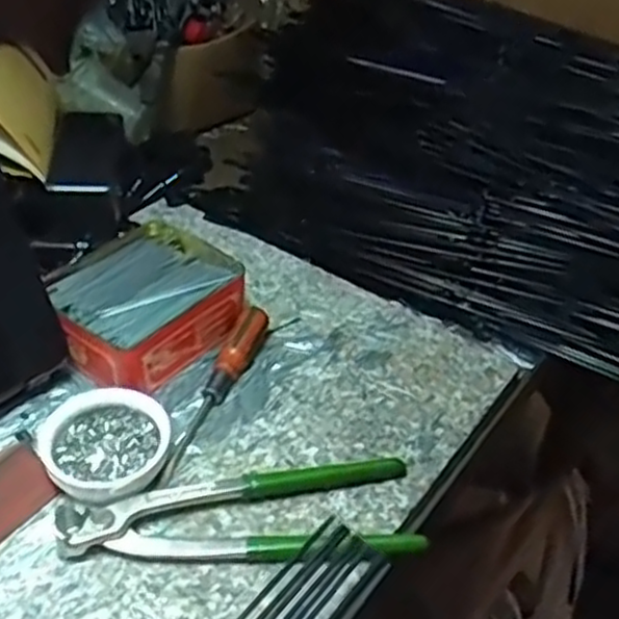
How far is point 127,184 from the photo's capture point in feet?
2.26

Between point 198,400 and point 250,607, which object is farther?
point 198,400

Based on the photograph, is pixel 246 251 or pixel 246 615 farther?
pixel 246 251

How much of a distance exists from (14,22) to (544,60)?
511 mm

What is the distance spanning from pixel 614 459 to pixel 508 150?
0.79 metres

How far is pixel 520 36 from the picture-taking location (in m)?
0.72

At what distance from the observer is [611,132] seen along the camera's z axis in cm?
64.3

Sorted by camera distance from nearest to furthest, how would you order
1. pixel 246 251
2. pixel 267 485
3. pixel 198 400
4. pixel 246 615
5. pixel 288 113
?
pixel 246 615 < pixel 267 485 < pixel 198 400 < pixel 246 251 < pixel 288 113

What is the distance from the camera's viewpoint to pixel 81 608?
397mm

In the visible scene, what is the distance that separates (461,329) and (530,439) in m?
0.60

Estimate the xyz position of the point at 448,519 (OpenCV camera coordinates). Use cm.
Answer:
(16.6, 25.0, 92.7)

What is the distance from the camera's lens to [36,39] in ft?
2.49

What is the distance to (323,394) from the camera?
20.84 inches

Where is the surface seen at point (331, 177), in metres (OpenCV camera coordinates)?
(0.020, -0.122, 0.708)

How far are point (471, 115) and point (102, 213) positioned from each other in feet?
1.11

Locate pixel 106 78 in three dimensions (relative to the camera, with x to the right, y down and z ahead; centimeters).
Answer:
(-20.7, -23.6, 77.8)

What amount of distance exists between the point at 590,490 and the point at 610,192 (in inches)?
33.01

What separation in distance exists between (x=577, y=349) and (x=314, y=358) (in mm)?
198

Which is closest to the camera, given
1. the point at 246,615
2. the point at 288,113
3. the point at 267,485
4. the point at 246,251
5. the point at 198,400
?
the point at 246,615

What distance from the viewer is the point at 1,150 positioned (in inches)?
23.76

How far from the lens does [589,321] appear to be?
59.4 cm

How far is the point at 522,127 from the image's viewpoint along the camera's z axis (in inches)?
26.41

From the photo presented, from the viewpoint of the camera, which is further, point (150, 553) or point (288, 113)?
point (288, 113)
